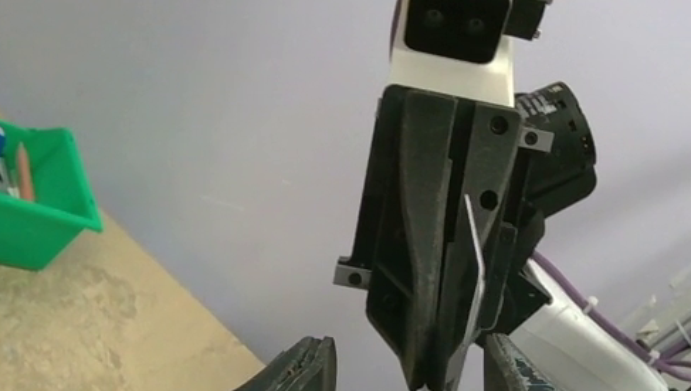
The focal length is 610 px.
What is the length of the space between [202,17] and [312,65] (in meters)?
0.13

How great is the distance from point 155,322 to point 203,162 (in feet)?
0.64

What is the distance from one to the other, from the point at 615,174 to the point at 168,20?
561mm

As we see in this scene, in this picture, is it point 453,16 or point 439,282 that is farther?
point 453,16

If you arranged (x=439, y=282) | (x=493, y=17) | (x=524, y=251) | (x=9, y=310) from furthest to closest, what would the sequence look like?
(x=9, y=310)
(x=524, y=251)
(x=493, y=17)
(x=439, y=282)

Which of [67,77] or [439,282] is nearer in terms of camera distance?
[439,282]

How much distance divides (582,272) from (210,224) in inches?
18.99

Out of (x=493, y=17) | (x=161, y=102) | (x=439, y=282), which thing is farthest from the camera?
(x=161, y=102)

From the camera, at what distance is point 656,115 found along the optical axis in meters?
0.72

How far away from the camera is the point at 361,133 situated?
72.0cm

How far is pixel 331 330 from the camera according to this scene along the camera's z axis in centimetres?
78.4

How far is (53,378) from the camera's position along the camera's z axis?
0.54 metres

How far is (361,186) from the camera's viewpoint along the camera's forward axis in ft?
2.41

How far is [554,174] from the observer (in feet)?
1.12

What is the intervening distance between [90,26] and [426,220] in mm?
628

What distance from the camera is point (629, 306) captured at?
788mm

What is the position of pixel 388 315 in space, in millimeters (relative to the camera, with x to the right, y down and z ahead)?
(18, 50, 254)

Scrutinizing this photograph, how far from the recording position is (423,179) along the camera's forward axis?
244 millimetres

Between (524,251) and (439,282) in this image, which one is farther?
(524,251)

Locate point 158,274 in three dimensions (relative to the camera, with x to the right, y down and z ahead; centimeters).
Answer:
(-21.6, 9.4, 74.9)

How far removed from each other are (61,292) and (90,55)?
11.09 inches

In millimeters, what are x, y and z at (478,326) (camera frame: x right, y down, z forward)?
(61, 60, 269)

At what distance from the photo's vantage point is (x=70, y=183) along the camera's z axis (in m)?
0.64
